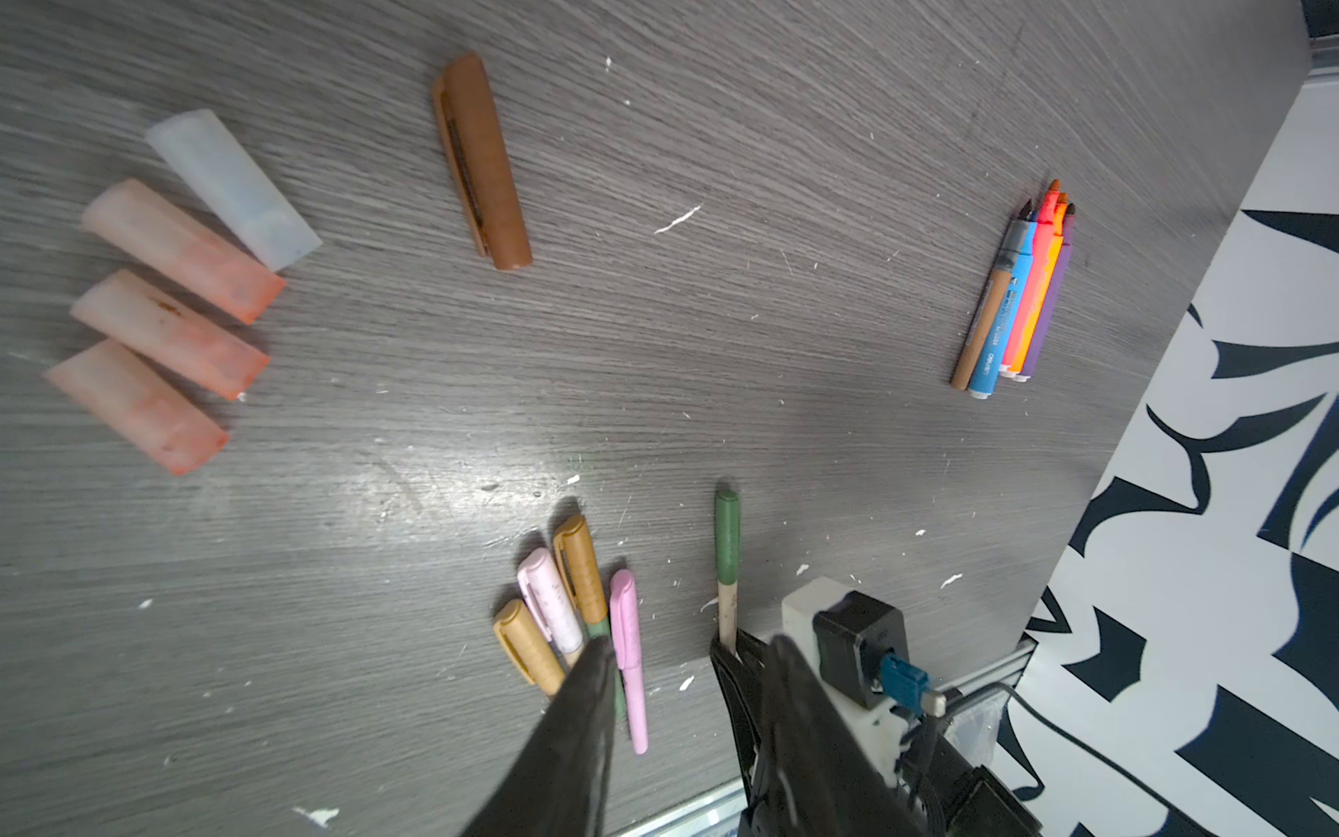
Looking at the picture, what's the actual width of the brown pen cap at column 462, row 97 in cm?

2 cm

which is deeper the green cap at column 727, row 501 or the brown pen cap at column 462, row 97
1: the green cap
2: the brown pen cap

1: the green cap

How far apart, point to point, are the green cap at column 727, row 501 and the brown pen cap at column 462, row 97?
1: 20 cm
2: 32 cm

1: 20 cm

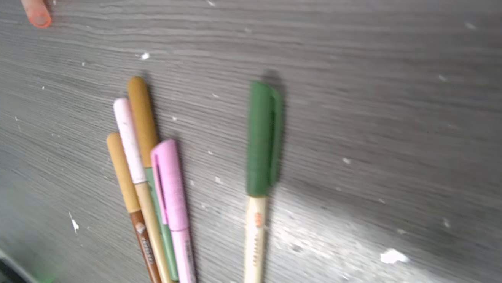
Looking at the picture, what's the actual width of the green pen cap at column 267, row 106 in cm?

2 cm

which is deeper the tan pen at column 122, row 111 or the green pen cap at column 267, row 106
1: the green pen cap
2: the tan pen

2: the tan pen

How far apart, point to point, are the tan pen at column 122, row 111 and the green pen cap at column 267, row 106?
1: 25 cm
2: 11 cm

2: 11 cm

